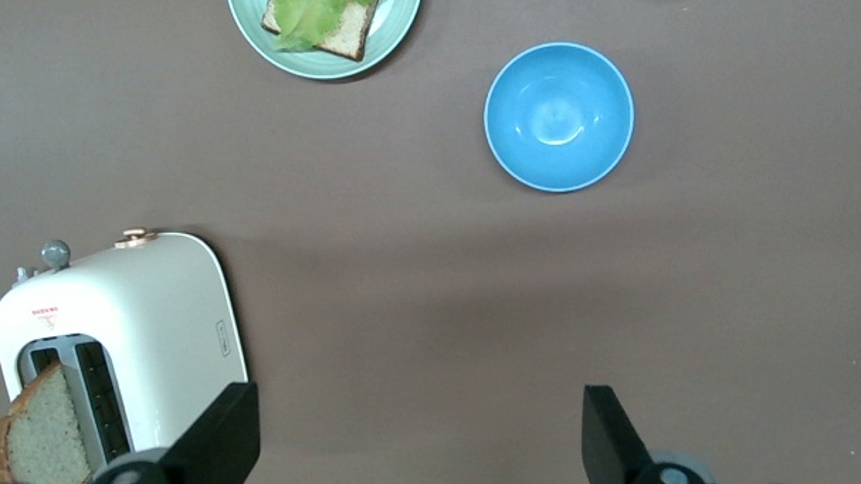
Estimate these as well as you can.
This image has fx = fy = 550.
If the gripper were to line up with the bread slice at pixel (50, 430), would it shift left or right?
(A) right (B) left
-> B
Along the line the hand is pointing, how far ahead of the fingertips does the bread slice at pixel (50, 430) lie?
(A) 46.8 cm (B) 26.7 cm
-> B
